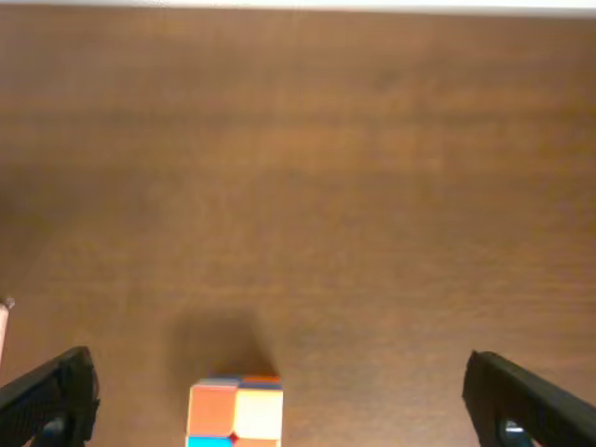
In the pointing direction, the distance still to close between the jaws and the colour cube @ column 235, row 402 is 0.083 m.
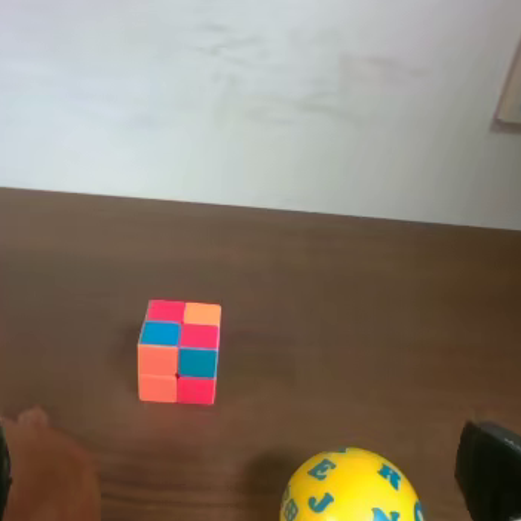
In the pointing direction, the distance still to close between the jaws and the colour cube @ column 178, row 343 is 0.185 m.
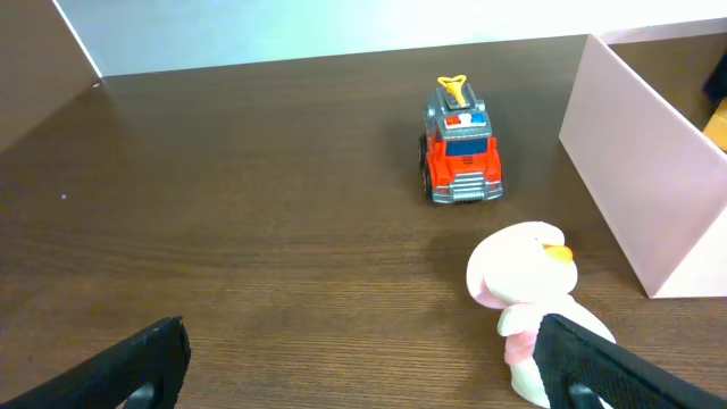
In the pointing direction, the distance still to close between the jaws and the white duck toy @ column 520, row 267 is 0.106 m.
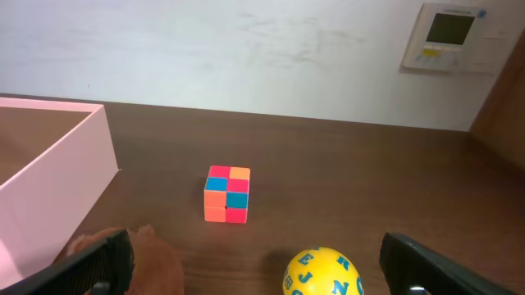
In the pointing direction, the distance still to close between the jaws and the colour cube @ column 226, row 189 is 0.185 m.
